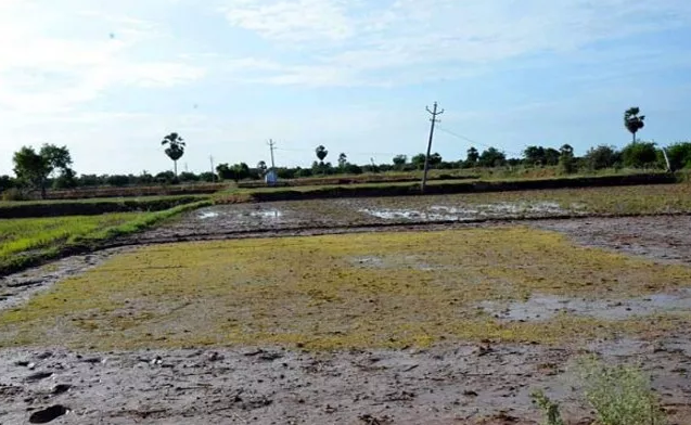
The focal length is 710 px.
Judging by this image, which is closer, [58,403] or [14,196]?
[58,403]

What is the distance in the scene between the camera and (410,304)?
8147 millimetres

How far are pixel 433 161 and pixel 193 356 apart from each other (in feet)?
190

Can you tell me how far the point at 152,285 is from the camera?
34.8 feet

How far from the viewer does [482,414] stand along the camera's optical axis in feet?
14.5

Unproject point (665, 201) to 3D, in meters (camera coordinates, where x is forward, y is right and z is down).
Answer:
(23.38, 10.60, -0.38)

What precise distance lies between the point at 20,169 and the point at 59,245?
34338 mm

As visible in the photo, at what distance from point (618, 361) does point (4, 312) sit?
7346 millimetres

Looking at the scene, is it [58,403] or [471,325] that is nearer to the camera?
[58,403]

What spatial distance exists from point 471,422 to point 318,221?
58.7 ft

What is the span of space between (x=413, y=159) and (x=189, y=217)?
131ft

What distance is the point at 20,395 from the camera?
5.37m

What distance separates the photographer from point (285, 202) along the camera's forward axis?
109ft

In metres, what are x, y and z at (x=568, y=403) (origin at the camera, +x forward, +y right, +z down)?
(4.49, 1.42, 1.22)

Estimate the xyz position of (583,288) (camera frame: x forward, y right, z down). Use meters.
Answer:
(8.69, 2.92, 0.94)

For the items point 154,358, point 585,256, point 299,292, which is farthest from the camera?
point 585,256

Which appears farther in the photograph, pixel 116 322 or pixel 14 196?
pixel 14 196

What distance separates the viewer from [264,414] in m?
4.65

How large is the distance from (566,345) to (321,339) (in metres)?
2.19

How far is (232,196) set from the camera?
1404 inches

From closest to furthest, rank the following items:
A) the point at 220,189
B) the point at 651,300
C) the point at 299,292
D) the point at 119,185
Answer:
1. the point at 651,300
2. the point at 299,292
3. the point at 220,189
4. the point at 119,185

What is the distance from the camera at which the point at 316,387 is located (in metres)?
5.18

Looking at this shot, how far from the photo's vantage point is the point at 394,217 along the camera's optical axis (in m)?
22.8
